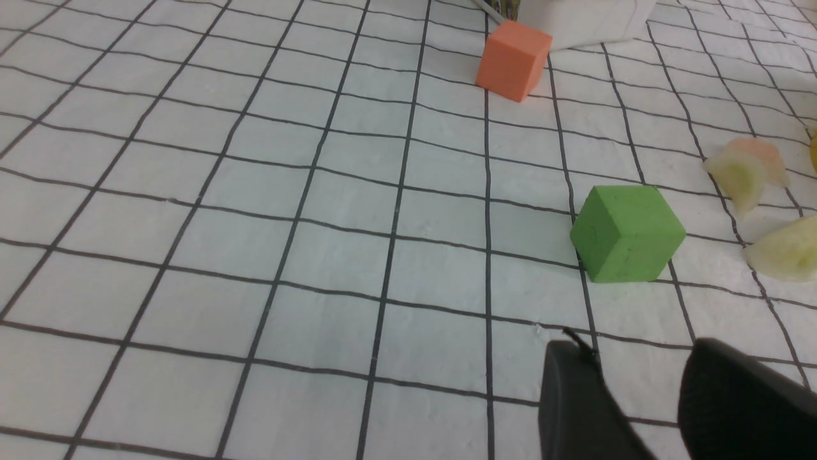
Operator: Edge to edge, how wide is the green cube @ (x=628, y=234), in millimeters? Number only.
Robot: 57
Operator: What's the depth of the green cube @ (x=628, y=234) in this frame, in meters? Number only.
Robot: 0.268
